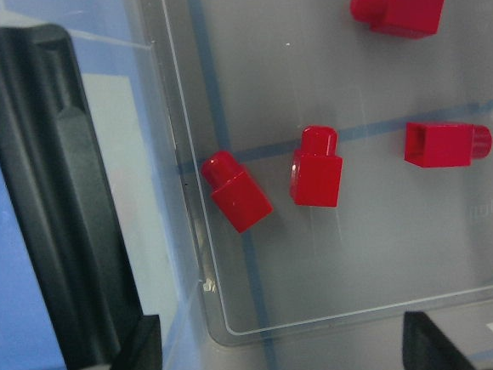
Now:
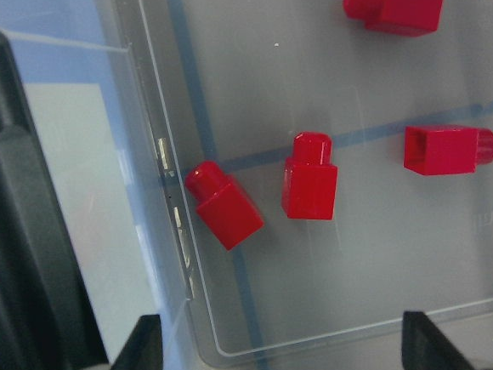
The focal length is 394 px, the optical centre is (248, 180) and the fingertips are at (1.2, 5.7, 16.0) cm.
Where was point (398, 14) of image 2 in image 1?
[400, 18]
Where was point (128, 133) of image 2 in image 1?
[151, 123]
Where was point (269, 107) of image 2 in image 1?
[280, 103]
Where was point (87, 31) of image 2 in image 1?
[117, 29]
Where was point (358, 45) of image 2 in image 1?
[363, 46]
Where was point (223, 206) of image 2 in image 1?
[236, 192]
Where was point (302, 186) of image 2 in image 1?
[309, 174]
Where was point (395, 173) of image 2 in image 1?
[396, 166]
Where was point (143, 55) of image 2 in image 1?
[164, 52]
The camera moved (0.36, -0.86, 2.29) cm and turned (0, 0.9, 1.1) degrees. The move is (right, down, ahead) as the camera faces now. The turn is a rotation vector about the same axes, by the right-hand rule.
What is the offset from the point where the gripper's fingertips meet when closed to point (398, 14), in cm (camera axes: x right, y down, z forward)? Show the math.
Match in image 1: (400, 18)
Lens distortion: small
Corrected for the turn = (400, 18) rotated by (0, -0.9, -1.1) degrees = (390, 16)
Parallax in x = 390 - 398 = -8 px, too small to triangulate
Depth by eye: about 24.1 cm
Right of the camera = (x - centre x) * depth / focal length = (398 - 248) * 24.1 / 394 = 9.2 cm
Down from the camera = (y - centre y) * depth / focal length = (14 - 180) * 24.1 / 394 = -10.2 cm
Offset = (right, down, depth) - fingertips = (9.2, -10.2, 24.1) - (1.2, 5.7, 16.0) = (8.0, -15.9, 8.1) cm
If I closed now, would that point be between the fingertips? no
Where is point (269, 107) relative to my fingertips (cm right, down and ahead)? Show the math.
Match in image 1: (280, 103)
Lens distortion: small
Corrected for the turn = (280, 103) rotated by (0, -0.9, -1.1) degrees = (272, 103)
Parallax in y = 103 - 107 = -4 px, too small to triangulate
Depth by eye: about 28.3 cm
Right of the camera = (x - centre x) * depth / focal length = (269 - 248) * 28.3 / 394 = 1.5 cm
Down from the camera = (y - centre y) * depth / focal length = (107 - 180) * 28.3 / 394 = -5.2 cm
Offset = (right, down, depth) - fingertips = (1.5, -5.2, 28.3) - (1.2, 5.7, 16.0) = (0.3, -10.9, 12.3) cm
If I closed now, would that point be between the fingertips? no
